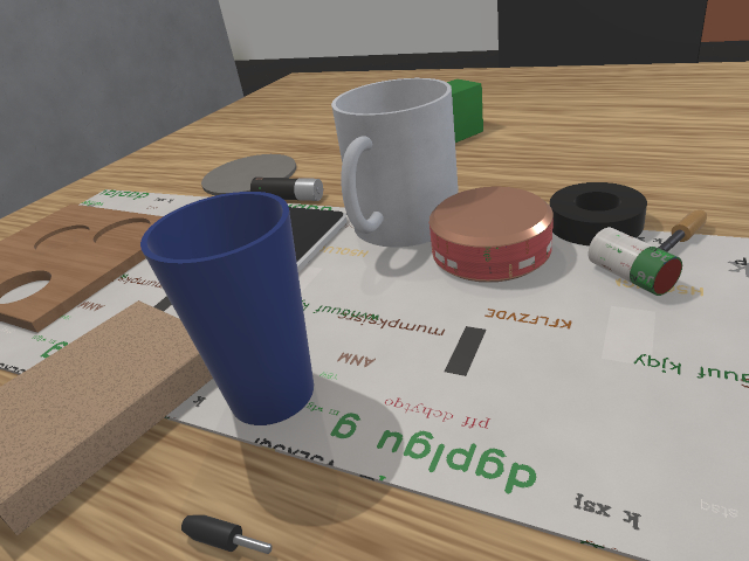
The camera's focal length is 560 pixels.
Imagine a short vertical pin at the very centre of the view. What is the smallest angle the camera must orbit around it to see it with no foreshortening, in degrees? 33
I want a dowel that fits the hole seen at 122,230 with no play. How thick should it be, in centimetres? 5
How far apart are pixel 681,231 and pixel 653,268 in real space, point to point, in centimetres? 7
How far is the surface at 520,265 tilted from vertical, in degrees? 0
